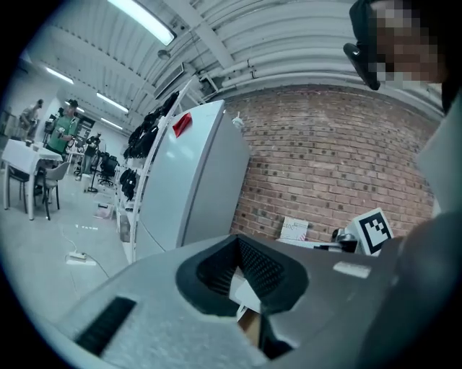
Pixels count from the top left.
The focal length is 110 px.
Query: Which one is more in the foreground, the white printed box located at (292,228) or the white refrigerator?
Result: the white refrigerator
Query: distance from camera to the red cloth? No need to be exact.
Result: 0.62 metres
